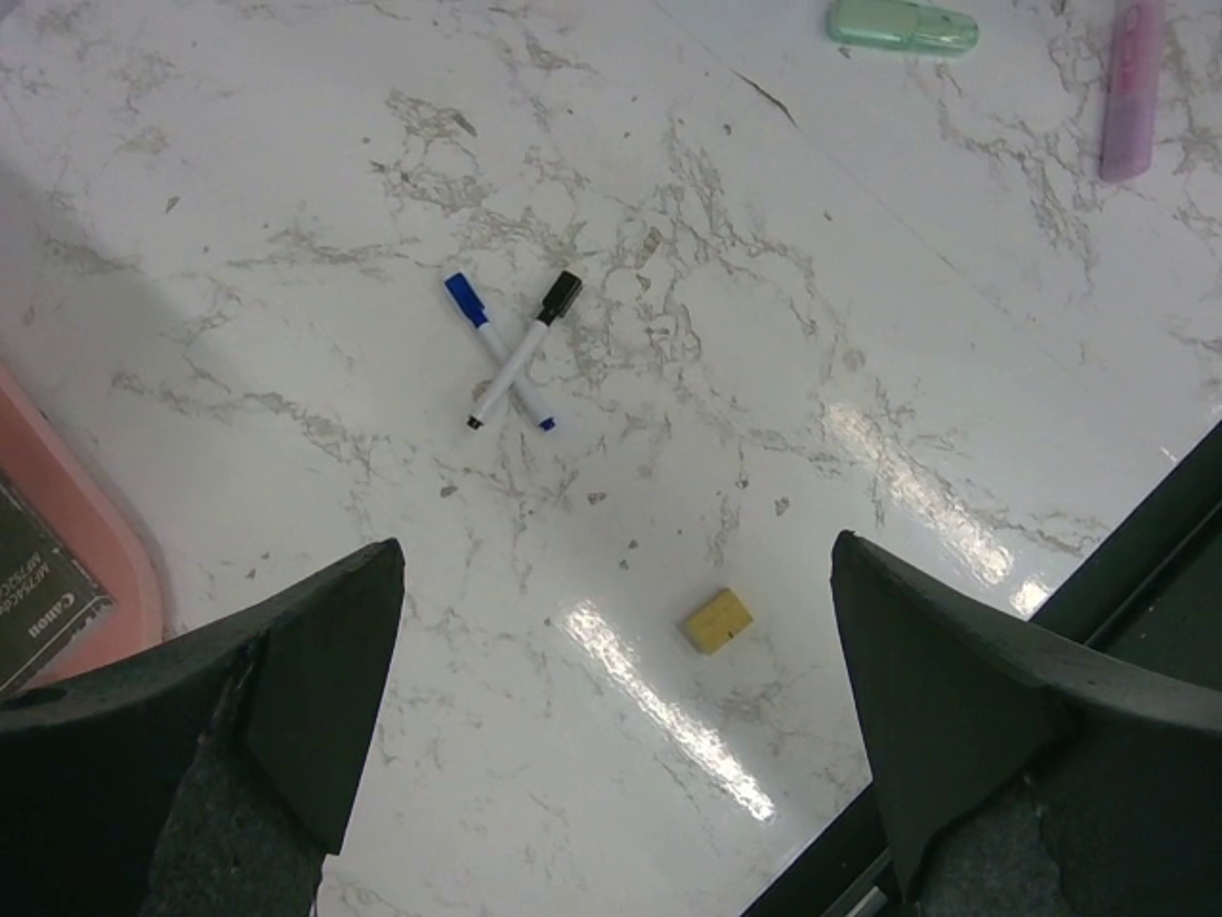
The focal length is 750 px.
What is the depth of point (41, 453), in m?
0.413
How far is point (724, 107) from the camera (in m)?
0.443
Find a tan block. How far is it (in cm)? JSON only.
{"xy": [718, 619], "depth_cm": 40.7}
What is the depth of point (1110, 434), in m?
0.415
